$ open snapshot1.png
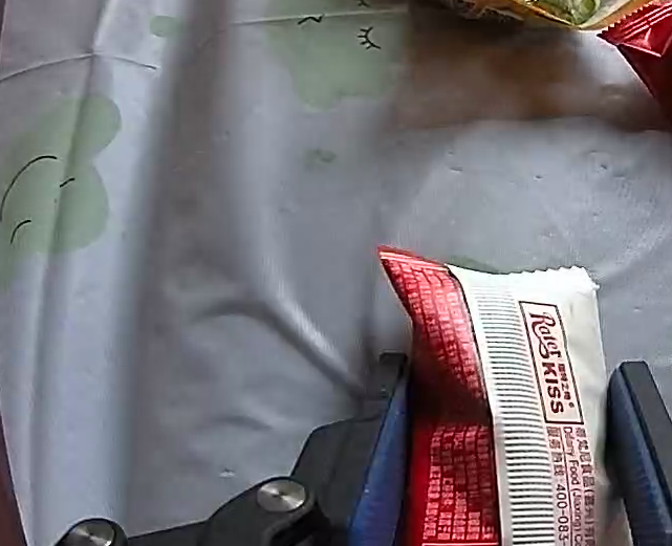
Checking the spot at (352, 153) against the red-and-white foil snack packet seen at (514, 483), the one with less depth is the red-and-white foil snack packet seen at (514, 483).
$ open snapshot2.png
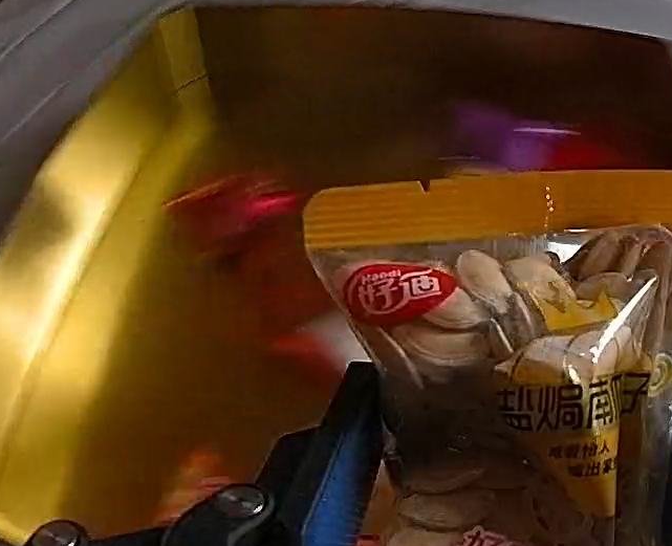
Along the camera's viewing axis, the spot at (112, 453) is 9 inches out.
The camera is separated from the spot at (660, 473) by 3 inches.
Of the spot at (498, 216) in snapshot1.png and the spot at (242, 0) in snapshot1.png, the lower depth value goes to the spot at (498, 216) in snapshot1.png.
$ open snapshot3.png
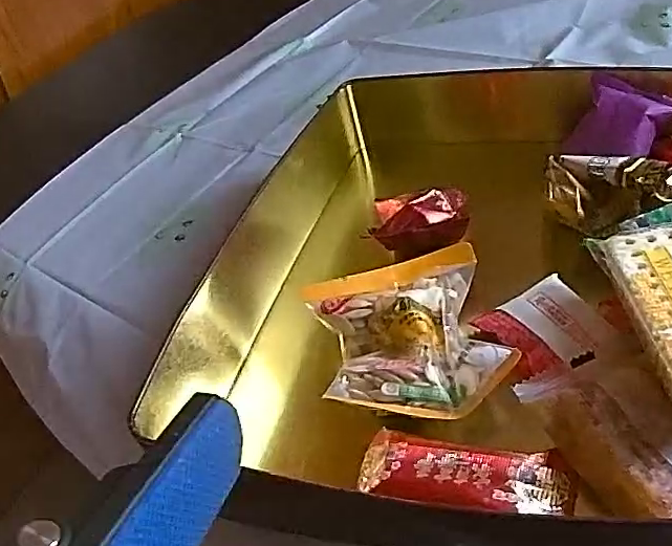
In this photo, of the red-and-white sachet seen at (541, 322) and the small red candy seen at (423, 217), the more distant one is the small red candy.
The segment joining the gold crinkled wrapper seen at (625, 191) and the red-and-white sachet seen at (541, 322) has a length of 3 inches.
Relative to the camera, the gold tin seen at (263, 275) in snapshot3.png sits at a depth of 13 inches.
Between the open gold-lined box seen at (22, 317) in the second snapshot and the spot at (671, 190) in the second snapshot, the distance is 10 inches.
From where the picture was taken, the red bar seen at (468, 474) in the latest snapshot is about 8 inches away.
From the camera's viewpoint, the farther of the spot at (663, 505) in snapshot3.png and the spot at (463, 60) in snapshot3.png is the spot at (463, 60) in snapshot3.png.
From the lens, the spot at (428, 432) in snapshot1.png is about 4 inches away.
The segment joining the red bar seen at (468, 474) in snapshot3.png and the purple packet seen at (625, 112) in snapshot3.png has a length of 9 inches.
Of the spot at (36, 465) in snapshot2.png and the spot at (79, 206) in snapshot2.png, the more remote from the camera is the spot at (79, 206) in snapshot2.png.
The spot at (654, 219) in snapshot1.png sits 6 inches from the camera.
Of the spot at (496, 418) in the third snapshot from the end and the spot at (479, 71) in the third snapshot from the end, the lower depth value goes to the spot at (496, 418) in the third snapshot from the end.
